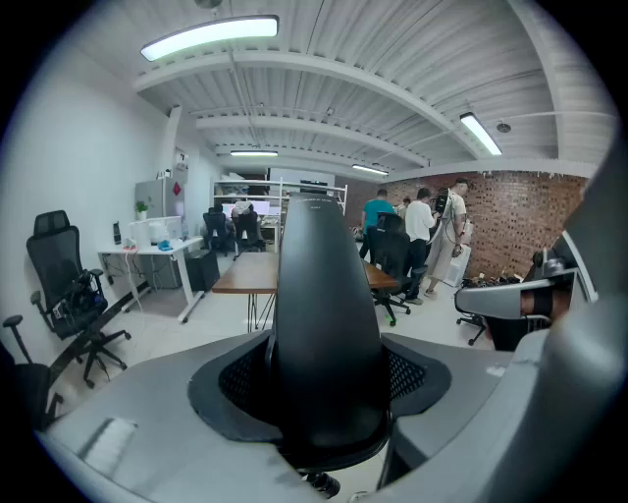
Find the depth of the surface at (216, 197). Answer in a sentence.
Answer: The surface at (216, 197) sits 3439 millimetres from the camera.
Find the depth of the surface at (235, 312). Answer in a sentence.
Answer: The surface at (235, 312) sits 1335 millimetres from the camera.
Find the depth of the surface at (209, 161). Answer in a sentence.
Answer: The surface at (209, 161) sits 2867 millimetres from the camera.
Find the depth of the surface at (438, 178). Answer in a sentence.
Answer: The surface at (438, 178) sits 2668 millimetres from the camera.
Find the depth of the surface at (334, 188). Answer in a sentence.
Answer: The surface at (334, 188) sits 3928 millimetres from the camera.
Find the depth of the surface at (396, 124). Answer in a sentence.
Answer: The surface at (396, 124) sits 1830 millimetres from the camera.
